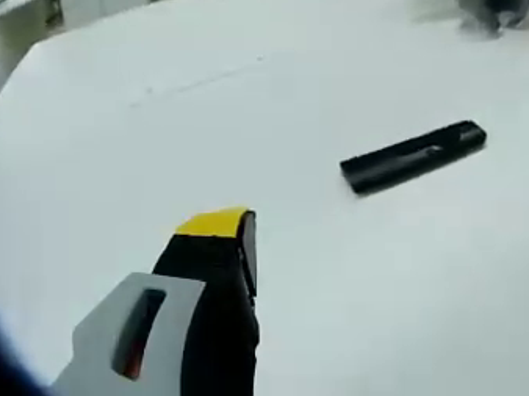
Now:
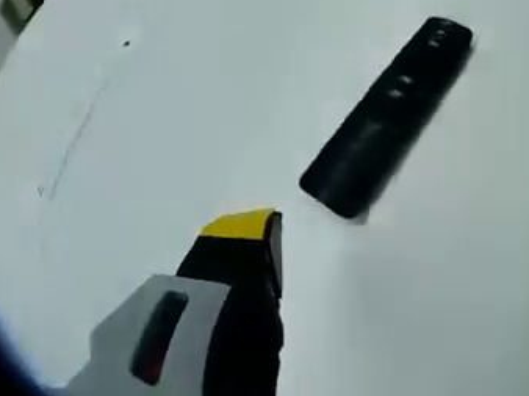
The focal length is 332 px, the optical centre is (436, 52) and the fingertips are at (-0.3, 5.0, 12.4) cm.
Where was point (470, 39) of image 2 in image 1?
[484, 141]
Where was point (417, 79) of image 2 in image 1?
[438, 146]
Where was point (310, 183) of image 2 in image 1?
[347, 166]
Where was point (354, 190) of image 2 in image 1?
[371, 180]
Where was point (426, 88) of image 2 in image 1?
[438, 157]
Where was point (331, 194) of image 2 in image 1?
[357, 175]
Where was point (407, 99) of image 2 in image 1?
[426, 157]
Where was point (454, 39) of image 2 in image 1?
[473, 135]
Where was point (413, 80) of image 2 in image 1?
[440, 149]
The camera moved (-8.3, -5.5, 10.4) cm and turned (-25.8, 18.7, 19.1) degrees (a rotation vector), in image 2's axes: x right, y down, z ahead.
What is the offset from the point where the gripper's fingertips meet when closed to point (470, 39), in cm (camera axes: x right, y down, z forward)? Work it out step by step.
Match in image 1: (484, 141)
Lens distortion: small
With the camera's turn undone = (484, 141) rotated by (25.8, -18.7, -19.1) degrees = (376, -12)
Disparity in x = 376 − 470 = -94 px
Pixels from centre = 376 − 436 = -60 px
Depth = (focal length × move right − pixels from centre × move ahead) / disparity = (332 × (-8.3) − (-60) × 10.4) / (-94) = (-2755.6 − (-624)) / (-94) = -2131.6 / (-94) = 22.7 cm
Right of the camera = (x − centre x) × depth / focal length = (470 − 436) × 22.7 / 332 = 2.3 cm
Down from the camera = (y − centre y) × depth / focal length = (39 − 52) × 22.7 / 332 = -0.9 cm
From the fingertips = (right, down, depth) − fingertips = (2.3, -0.9, 22.7) − (-0.3, 5.0, 12.4) = (2.6, -5.9, 10.3) cm
Between the fingers? no
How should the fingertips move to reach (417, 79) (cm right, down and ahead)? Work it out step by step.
Match in image 1: (438, 146)
Lens distortion: small
With the camera's turn undone = (438, 146) rotated by (25.8, -18.7, -19.1) degrees = (334, 9)
Disparity in x = 334 − 417 = -83 px
Pixels from centre = 334 − 436 = -102 px
Depth = (focal length × move right − pixels from centre × move ahead) / disparity = (332 × (-8.3) − (-102) × 10.4) / (-83) = (-2755.6 − (-1060.8)) / (-83) = -1694.8 / (-83) = 20.4 cm
Right of the camera = (x − centre x) × depth / focal length = (417 − 436) × 20.4 / 332 = -1.2 cm
Down from the camera = (y − centre y) × depth / focal length = (79 − 52) × 20.4 / 332 = 1.7 cm
From the fingertips = (right, down, depth) − fingertips = (-1.2, 1.7, 20.4) − (-0.3, 5.0, 12.4) = (-0.9, -3.3, 8.0) cm
Between the fingers? no
